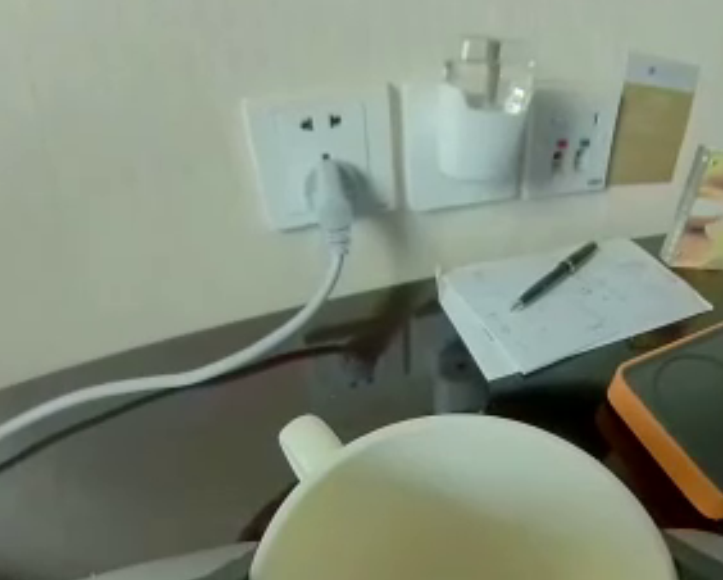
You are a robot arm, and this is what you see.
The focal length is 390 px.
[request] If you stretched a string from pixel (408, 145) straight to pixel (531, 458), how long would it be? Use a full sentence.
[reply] The vector from pixel (408, 145) to pixel (531, 458) has a length of 21.9 centimeters.
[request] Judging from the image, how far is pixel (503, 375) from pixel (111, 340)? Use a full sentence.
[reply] A straight line from pixel (503, 375) to pixel (111, 340) would be 27.6 centimeters long.
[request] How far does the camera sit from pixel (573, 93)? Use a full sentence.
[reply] The range from the camera to pixel (573, 93) is 25.2 centimeters.
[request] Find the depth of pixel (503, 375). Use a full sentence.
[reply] From where the picture was taken, pixel (503, 375) is about 20.6 centimeters away.
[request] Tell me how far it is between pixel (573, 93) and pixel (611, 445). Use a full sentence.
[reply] The direct distance between pixel (573, 93) and pixel (611, 445) works out to 25.2 centimeters.
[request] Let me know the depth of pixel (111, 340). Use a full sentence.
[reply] The distance between the camera and pixel (111, 340) comes out to 27.6 centimeters.
